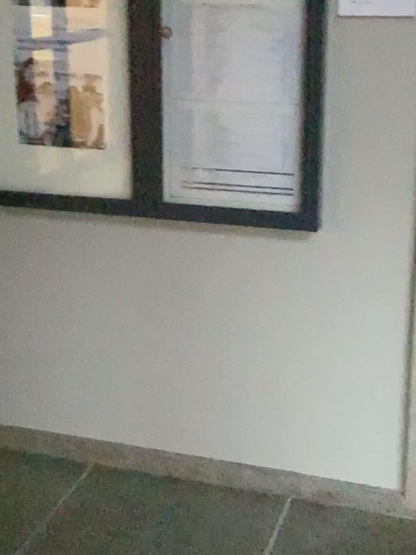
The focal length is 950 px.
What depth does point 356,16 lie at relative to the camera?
2.58 m

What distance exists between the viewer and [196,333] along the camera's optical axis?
3.04 m

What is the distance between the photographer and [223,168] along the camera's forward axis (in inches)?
112

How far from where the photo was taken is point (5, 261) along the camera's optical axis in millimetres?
3181

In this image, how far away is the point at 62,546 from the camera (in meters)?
2.79

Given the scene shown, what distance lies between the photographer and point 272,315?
2.94m

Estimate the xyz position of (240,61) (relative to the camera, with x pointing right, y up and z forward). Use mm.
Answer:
(96, 628, 2718)

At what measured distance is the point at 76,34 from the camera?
2847 millimetres

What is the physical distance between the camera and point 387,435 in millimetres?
2949

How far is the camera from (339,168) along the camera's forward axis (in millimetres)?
2731

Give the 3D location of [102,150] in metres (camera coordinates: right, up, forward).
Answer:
(-0.33, 0.39, 2.94)
